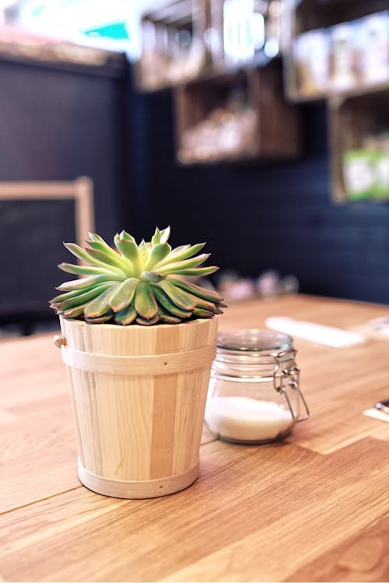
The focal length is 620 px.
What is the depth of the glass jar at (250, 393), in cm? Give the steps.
Opposite edges: (256, 329), (256, 443)
Actual size ≈ 16.3 cm
Apparent size = 443 − 329 = 114 px
Distance from the camera = focal length × actual size ÷ apparent size = 620 × 16.3 ÷ 114 = 88.6 cm
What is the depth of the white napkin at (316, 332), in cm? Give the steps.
Opposite edges: (265, 322), (362, 343)
Actual size ≈ 25.4 cm
Apparent size = √((362 − 265)² + (343 − 322)²) = 99 px
Distance from the camera = focal length × actual size ÷ apparent size = 620 × 25.4 ÷ 99 = 159.1 cm
